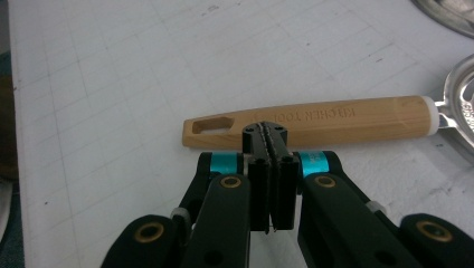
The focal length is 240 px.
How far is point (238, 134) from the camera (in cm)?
11.1
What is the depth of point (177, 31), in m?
0.183
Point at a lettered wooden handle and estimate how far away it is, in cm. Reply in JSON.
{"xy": [399, 117], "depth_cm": 10.9}
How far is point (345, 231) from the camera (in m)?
0.051
